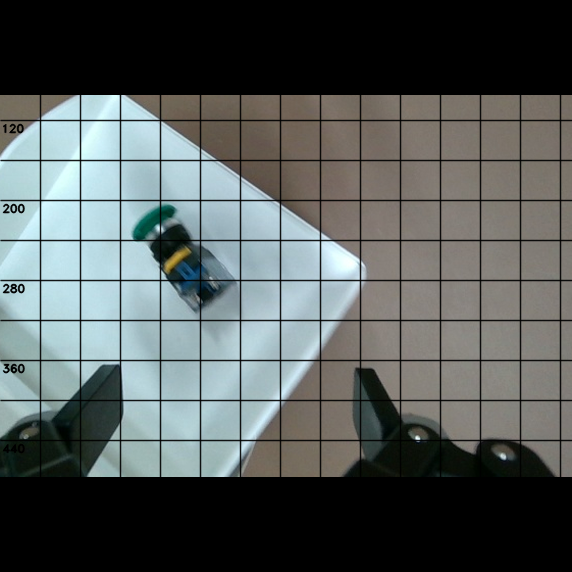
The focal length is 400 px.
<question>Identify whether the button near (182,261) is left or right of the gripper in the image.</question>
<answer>left</answer>
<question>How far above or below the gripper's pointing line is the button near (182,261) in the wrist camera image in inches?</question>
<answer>up 1.0 inches</answer>
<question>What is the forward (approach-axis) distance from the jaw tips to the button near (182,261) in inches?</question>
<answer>about 4.7 inches</answer>
